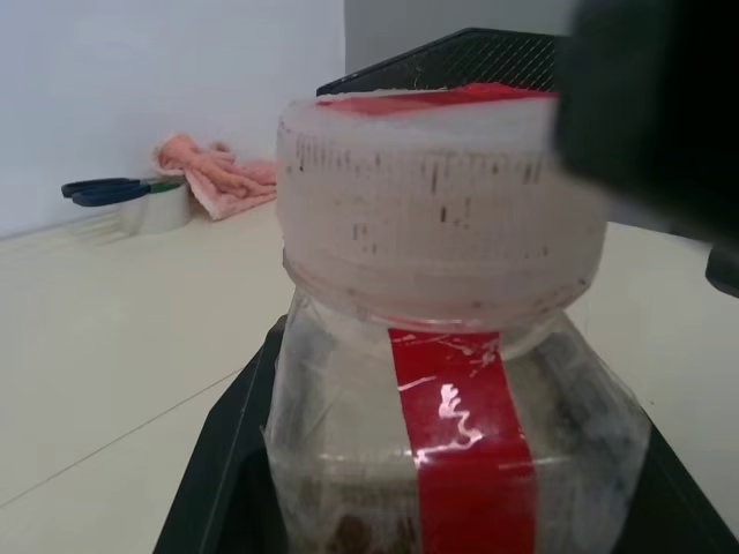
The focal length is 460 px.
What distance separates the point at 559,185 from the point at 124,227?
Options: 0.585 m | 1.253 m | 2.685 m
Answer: 0.585 m
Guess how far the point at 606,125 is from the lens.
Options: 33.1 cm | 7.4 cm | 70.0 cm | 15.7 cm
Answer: 7.4 cm
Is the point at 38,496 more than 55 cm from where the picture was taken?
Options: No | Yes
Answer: No
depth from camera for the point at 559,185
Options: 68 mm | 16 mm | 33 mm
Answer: 68 mm
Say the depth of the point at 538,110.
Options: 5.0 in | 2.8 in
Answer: 2.8 in
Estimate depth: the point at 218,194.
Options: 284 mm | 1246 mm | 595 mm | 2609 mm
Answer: 595 mm
